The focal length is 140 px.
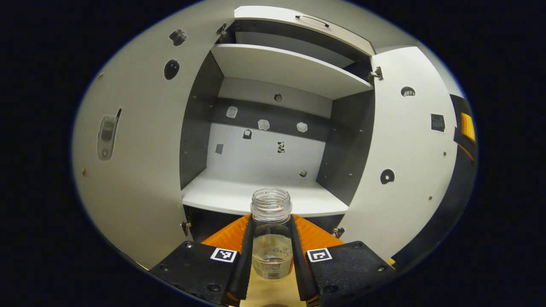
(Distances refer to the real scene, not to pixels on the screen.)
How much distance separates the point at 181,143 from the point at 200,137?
13.0 cm

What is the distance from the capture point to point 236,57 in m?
0.282

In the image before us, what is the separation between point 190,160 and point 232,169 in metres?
0.203

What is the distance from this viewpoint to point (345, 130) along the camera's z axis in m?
0.430

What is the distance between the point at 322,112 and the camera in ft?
1.734

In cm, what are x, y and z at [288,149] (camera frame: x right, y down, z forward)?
(6.4, -2.7, 53.8)

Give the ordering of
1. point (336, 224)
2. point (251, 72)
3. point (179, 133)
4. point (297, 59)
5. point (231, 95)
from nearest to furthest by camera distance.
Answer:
point (179, 133) < point (297, 59) < point (336, 224) < point (251, 72) < point (231, 95)

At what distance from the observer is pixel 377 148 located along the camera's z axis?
26.8cm

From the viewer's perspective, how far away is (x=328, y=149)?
526mm

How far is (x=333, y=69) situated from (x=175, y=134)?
1.375ft

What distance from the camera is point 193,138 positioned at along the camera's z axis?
33.0cm

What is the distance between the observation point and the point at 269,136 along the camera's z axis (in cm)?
51.6

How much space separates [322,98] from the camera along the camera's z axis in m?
0.516

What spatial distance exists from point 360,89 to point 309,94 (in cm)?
22.4

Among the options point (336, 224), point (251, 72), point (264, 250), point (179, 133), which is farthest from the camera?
point (251, 72)

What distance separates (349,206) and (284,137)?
0.365 m

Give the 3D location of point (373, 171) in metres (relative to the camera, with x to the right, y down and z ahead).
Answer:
(0.249, 0.044, 0.267)

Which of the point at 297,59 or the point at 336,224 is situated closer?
the point at 297,59

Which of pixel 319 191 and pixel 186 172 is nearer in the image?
pixel 186 172

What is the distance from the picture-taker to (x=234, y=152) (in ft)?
1.668

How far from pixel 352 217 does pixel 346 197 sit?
0.286ft

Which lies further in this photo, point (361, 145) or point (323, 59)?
point (323, 59)

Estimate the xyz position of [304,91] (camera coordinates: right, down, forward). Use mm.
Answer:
(133, -307, 499)
